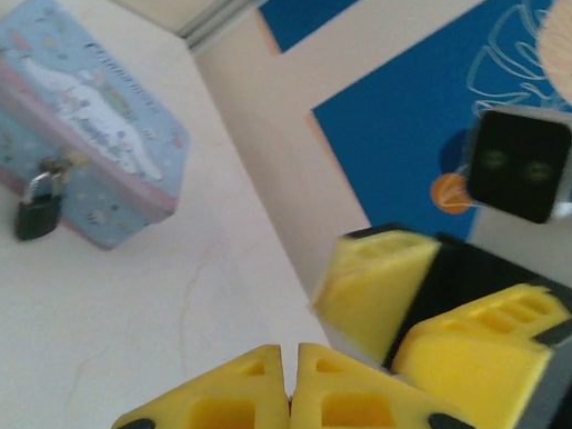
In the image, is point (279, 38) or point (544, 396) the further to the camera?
point (279, 38)

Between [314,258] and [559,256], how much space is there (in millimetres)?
569

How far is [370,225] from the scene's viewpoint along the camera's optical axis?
701mm

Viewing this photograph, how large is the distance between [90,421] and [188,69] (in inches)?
21.90

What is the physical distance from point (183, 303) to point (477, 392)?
0.349 m

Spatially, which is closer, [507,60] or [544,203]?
[544,203]

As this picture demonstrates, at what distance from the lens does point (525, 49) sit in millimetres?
611

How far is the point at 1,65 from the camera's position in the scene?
27.1cm

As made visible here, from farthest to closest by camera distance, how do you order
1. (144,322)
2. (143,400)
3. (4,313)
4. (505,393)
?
(144,322) > (143,400) > (4,313) > (505,393)

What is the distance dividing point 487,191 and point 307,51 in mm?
605

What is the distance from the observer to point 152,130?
384 millimetres

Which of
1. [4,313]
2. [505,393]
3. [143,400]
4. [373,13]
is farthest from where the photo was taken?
[373,13]

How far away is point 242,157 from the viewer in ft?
2.545

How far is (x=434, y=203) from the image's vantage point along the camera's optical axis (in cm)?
66.4

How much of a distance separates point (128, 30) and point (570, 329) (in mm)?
623

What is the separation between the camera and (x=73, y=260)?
0.343 metres

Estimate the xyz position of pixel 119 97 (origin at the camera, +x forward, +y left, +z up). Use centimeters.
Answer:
(36.5, 14.1, 9.9)

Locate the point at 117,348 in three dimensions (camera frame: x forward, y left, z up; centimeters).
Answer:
(33.9, 13.1, -10.4)

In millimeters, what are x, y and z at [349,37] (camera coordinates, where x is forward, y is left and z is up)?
(701, -102, 287)

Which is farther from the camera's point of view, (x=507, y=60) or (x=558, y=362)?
(x=507, y=60)

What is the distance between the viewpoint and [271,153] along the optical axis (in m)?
0.757

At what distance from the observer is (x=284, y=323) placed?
580 mm

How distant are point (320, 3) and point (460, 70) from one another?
25.4 centimetres
